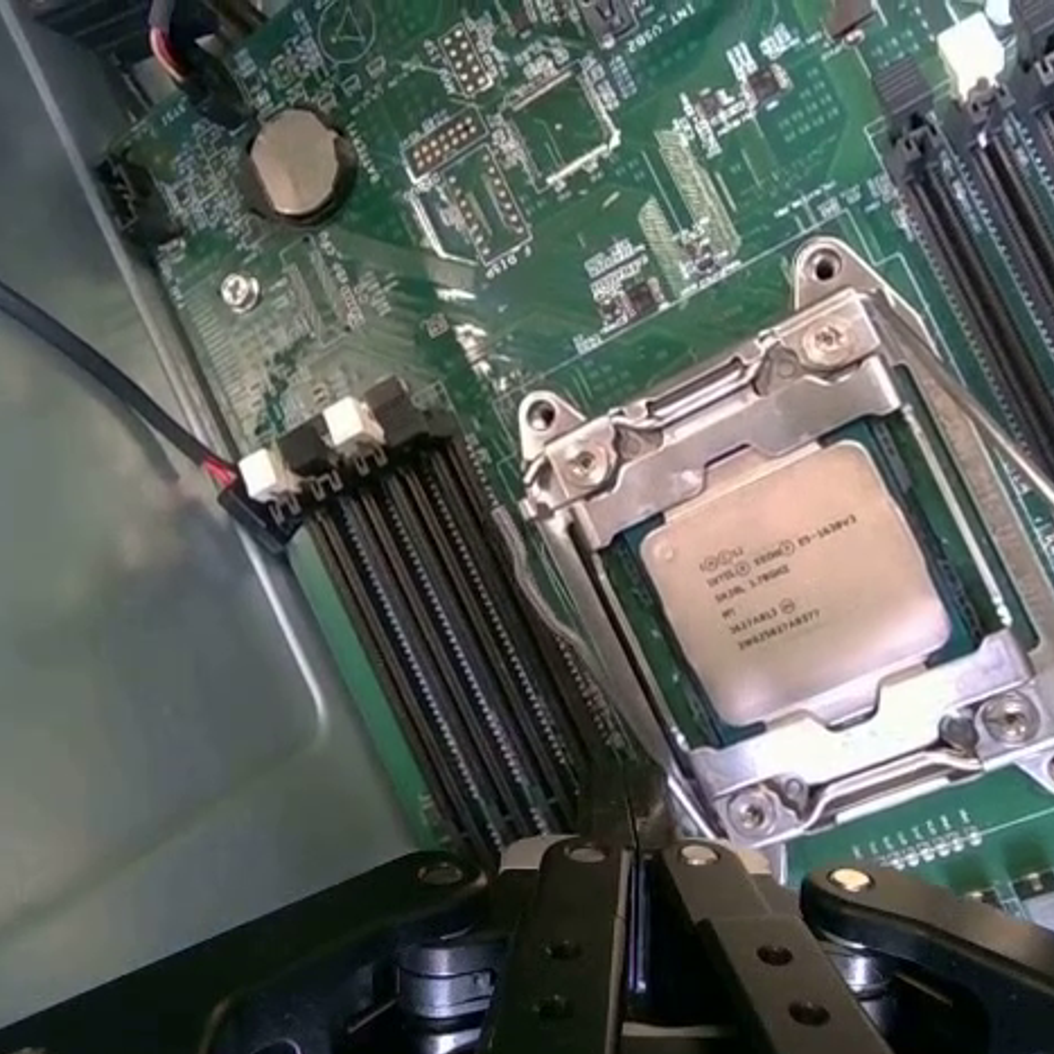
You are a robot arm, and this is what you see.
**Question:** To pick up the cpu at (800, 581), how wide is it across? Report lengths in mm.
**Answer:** 43 mm.

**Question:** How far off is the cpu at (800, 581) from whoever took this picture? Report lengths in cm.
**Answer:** 15.1 cm.

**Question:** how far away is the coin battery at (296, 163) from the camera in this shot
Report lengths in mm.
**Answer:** 172 mm.

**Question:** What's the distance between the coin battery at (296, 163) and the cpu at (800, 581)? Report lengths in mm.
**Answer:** 124 mm.

